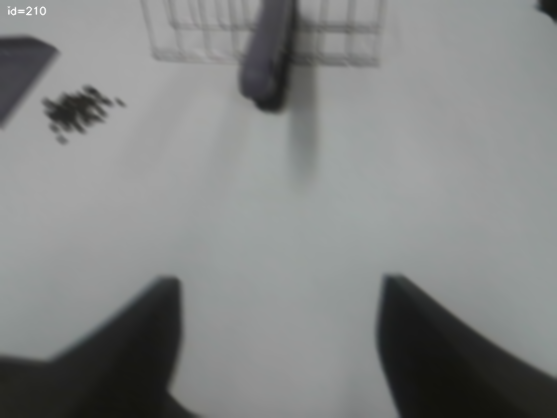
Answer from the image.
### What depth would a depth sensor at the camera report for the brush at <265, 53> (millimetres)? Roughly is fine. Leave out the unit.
357

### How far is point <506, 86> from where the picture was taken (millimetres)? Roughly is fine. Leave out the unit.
536

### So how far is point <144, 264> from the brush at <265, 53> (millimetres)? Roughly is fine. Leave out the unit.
213

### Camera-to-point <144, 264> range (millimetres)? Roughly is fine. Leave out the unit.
394

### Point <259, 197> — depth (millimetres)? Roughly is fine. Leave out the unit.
438

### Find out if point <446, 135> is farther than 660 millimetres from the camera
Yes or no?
No

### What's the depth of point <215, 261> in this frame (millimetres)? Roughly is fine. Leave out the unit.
394

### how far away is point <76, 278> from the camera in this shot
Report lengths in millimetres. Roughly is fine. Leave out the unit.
387

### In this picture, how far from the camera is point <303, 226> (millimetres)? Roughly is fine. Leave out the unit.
415

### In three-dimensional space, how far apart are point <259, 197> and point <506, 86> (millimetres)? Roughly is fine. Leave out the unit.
340

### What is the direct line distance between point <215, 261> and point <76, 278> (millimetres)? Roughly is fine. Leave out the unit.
122

